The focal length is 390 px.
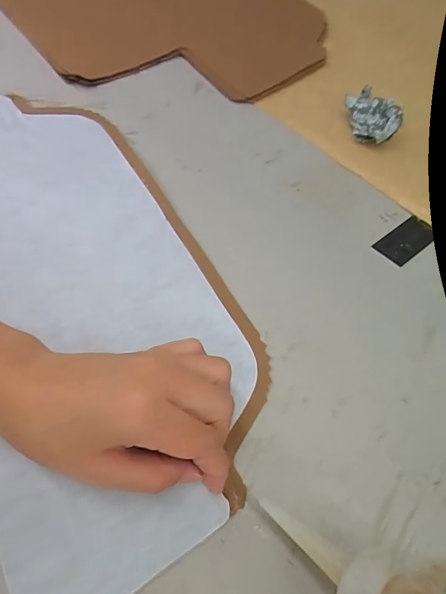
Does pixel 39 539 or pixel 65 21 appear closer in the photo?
pixel 39 539

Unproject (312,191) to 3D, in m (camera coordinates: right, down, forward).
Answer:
(0.081, -0.095, 0.354)

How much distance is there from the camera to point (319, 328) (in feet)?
0.949

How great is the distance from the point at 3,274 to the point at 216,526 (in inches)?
8.93

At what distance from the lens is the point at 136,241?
31.3 cm

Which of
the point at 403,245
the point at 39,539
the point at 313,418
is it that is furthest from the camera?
the point at 403,245

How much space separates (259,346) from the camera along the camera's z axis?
0.275 metres

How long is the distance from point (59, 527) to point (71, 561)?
18 mm

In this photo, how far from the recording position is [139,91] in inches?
15.91

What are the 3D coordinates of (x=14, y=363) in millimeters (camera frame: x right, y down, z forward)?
(-109, 35, 204)

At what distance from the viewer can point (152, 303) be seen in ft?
0.940

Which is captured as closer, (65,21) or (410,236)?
(410,236)

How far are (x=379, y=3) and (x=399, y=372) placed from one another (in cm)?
53.9

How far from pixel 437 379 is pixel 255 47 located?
501 mm

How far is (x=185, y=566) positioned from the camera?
211 millimetres

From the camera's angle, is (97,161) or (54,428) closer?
(54,428)

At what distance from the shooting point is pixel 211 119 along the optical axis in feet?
1.270

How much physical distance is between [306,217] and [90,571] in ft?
0.952

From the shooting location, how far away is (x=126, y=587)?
7.91 inches

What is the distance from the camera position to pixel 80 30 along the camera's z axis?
0.537 m

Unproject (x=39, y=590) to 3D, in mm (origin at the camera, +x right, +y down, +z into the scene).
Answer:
(-93, 149, 198)

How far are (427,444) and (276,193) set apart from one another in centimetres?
22.8

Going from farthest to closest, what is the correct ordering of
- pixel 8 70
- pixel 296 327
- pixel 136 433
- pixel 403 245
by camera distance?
pixel 8 70
pixel 403 245
pixel 296 327
pixel 136 433
